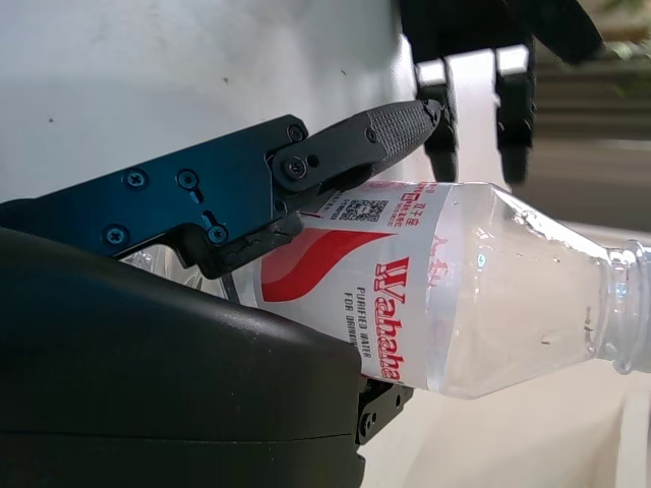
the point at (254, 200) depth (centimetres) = 8.0
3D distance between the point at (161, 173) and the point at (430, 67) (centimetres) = 22.6
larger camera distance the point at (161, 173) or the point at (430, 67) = point at (430, 67)
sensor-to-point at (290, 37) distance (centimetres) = 19.2
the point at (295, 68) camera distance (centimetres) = 20.0
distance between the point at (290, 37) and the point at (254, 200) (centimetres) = 14.5
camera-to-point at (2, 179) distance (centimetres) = 11.4
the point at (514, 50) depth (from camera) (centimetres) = 22.9
